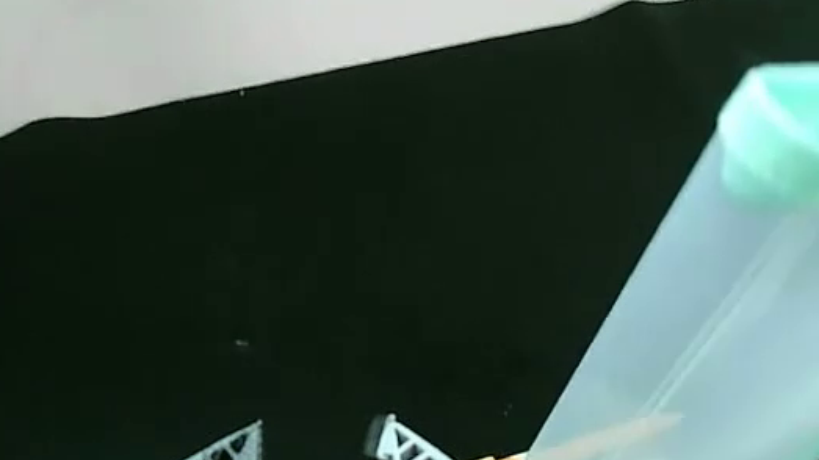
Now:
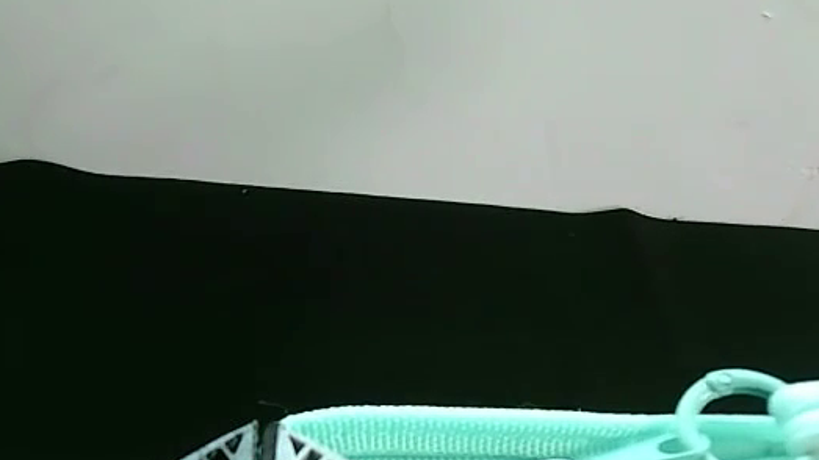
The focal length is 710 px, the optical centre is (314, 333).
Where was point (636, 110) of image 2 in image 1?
out of view
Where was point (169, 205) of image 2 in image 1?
[176, 126]
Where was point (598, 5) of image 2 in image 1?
out of view
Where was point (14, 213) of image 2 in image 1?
[40, 170]
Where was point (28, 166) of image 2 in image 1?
[42, 126]
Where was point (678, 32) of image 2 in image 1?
out of view
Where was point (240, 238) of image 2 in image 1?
[248, 138]
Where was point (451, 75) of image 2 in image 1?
out of view
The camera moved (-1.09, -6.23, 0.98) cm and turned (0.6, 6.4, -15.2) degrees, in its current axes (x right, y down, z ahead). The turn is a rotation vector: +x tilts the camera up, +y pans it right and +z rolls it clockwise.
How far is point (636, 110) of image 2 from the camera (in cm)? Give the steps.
Match in image 1: out of view, so can't triangulate
Estimated depth ≈ 39.3 cm
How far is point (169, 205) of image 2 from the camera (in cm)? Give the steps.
Match in image 1: (176, 126)
Lens distortion: small
Corrected for the turn = (176, 126) rotated by (-0.6, -6.4, 15.2) degrees = (153, 89)
Shift in y = 89 - 205 = -116 px
Pixels from centre = 89 - 333 = -244 px
Depth = (focal length · move down - pixels from centre · move ahead) / shift = (710 · (-6.23) - (-244) · 0.98) / (-116) = (-4423.3 - (-239.12)) / (-116) = -4184.18 / (-116) = 36.1 cm
